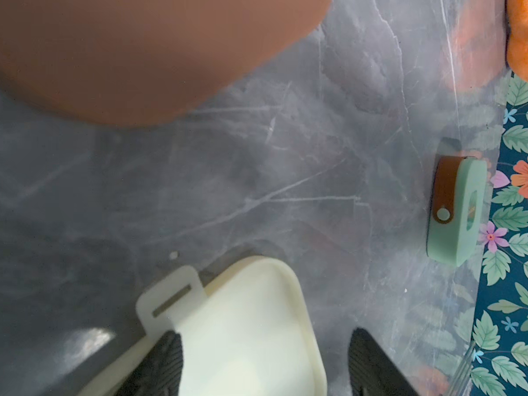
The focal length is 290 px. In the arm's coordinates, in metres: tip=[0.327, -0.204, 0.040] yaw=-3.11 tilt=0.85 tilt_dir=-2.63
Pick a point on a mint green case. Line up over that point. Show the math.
Mint green case: at (453, 238)
Where the gripper would land: (222, 311)
Gap right in the picture ≈ 0.267 m
Gap up in the picture ≈ -0.029 m, after correcting for the viewing angle (in raw pixels, the point is above the landing spot)
Picture right, in the arm's axes = (cos(yaw), sin(yaw)) = (cos(-3.11), sin(-3.11)) = (-1.000, -0.032)
Picture up, in the arm's axes = (-sin(yaw), cos(yaw)) = (0.032, -1.000)
Move = gap right × picture right + gap up × picture up = 0.267 × (-1.000, -0.032) + (-0.029) × (0.032, -1.000) = (-0.268, 0.020) m
New position = tip + move = (0.327, -0.204) + (-0.268, 0.020) = (0.059, -0.184) m
Length of the move = √((-0.268)² + 0.020²) = 0.269 m
Lined up before the move (within 0.02 m)? 0.269 ≥ 0.02, so no
